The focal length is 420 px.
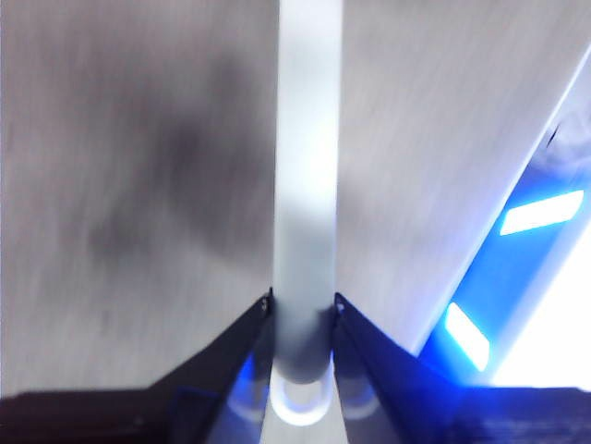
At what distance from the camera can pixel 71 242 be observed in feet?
0.768

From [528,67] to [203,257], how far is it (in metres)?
0.198

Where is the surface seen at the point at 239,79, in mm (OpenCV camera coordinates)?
(-35, -79, 230)

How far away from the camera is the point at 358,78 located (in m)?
0.225

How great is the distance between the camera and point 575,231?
0.724 feet

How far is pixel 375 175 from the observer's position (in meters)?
0.222

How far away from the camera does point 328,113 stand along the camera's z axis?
0.109 m

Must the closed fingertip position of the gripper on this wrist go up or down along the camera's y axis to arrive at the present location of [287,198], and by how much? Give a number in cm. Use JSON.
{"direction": "up", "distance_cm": 3.3}

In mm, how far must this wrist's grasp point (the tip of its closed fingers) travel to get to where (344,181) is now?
106

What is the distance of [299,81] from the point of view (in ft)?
0.357

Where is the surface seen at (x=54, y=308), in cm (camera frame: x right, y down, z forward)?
(-13.8, 4.8, 23.4)

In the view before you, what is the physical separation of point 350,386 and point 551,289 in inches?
6.66

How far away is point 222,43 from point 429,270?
16.7cm

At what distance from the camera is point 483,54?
220 mm

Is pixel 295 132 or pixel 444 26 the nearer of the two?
pixel 295 132

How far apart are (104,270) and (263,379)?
15.7 cm

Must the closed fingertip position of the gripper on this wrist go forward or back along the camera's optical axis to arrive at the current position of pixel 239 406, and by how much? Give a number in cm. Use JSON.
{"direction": "back", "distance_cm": 4.5}

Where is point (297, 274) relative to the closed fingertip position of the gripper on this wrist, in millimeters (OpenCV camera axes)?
(-1, -13, -19)

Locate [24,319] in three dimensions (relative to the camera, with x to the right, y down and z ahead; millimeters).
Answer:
(-156, 54, 236)

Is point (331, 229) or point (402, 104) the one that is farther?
point (402, 104)

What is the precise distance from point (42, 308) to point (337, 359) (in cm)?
19.7

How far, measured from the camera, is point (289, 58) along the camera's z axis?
0.108m

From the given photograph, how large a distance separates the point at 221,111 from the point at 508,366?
205mm

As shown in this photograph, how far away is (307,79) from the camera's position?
10.9cm

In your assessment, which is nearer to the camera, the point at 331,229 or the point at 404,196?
the point at 331,229
